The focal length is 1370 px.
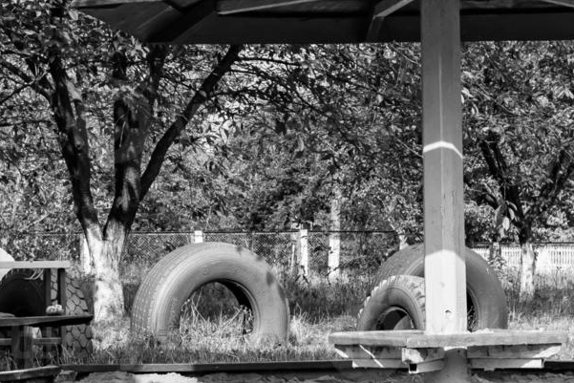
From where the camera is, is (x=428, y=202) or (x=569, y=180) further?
(x=569, y=180)

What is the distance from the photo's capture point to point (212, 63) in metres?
19.0

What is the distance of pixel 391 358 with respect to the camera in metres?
6.76

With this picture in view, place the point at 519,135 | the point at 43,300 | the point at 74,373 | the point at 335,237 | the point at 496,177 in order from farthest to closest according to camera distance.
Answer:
the point at 335,237 > the point at 496,177 > the point at 519,135 > the point at 43,300 > the point at 74,373

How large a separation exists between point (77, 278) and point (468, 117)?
602 centimetres

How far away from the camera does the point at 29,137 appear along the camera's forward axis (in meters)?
24.1

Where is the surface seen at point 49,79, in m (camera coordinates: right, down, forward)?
(-2.97, -1.41, 17.60)

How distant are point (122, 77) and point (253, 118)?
14.1 ft

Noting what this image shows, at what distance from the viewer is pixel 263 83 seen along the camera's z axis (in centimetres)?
1900

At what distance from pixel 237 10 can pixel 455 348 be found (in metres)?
2.05

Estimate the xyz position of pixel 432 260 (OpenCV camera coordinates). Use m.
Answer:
(0.73, 0.34, 6.83)

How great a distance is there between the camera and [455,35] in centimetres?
688

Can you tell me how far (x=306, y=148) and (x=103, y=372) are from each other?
11.3 m

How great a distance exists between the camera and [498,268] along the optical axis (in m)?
25.0

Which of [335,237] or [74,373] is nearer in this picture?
[74,373]

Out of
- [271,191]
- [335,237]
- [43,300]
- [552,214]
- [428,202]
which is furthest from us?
[271,191]

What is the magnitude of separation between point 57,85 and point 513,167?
9.64 m

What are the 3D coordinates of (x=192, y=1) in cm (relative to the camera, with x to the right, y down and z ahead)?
(-50, -101, 733)

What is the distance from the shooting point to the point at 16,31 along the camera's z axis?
48.9 ft

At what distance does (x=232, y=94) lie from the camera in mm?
18352

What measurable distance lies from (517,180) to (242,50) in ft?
25.5

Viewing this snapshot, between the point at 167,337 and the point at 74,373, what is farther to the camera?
the point at 167,337

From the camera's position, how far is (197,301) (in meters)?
20.1
